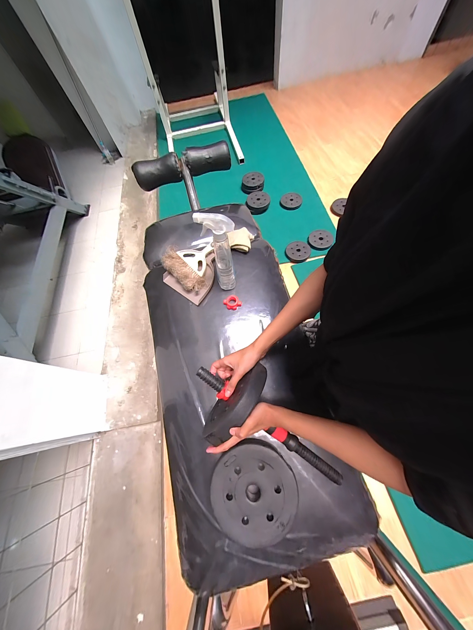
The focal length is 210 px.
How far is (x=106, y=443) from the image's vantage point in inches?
41.36

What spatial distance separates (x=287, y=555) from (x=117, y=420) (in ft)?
3.107

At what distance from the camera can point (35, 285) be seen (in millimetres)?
1704

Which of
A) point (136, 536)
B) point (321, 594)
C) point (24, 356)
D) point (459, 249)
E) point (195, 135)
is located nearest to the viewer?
point (459, 249)

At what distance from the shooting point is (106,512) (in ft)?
3.017

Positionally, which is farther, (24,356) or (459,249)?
(24,356)

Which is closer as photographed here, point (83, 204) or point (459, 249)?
point (459, 249)

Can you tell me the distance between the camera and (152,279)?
0.696 meters

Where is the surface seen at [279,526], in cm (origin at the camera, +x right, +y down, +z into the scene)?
(8.6, 42.1, 41.0)

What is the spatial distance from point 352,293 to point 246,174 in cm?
171.2

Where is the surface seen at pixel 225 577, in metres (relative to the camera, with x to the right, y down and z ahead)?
(-0.024, 0.553, 0.435)

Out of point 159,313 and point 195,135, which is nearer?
point 159,313

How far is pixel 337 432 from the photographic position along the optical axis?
12.12 inches

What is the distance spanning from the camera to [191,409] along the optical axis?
529mm

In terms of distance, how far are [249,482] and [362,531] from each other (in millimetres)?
280

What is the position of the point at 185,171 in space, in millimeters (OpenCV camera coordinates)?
(-255, -715, 1025)

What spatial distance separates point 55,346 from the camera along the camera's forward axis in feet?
5.091

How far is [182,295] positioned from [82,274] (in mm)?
1740

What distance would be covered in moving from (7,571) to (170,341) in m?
1.734

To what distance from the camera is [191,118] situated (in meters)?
2.129

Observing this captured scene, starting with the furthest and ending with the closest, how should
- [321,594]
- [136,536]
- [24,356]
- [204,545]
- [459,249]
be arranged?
[24,356] > [136,536] > [321,594] > [204,545] > [459,249]

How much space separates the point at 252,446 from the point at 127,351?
100.8 centimetres

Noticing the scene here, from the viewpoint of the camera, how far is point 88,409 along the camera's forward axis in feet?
3.292
